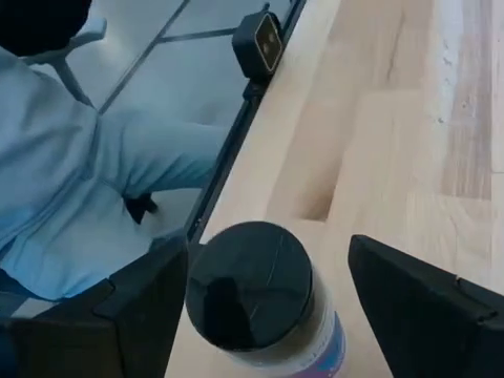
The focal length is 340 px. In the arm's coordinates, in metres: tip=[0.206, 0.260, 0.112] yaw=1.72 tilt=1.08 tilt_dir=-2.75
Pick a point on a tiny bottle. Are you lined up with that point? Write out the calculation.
Tiny bottle: at (252, 289)
Going straight down, the gripper lands at: (267, 248)
Gap right in the image ≈ -0.005 m
Gap up in the image ≈ -0.013 m
Image right, in the arm's axes = (cos(yaw), sin(yaw)) = (cos(1.72), sin(1.72)) = (-0.149, 0.989)
Image up, in the arm's axes = (-sin(yaw), cos(yaw)) = (-0.989, -0.149)
Move = gap right * image right + gap up * image up = -0.005 * (-0.149, 0.989) + (-0.013) * (-0.989, -0.149) = (0.014, -0.003) m
New position = tip + move = (0.206, 0.260) + (0.014, -0.003) = (0.220, 0.257) m
Distance to move = sqrt(0.014^2 + (-0.003)^2) = 0.014 m
Lined up (within 0.02 m)? 0.014 < 0.02, so yes
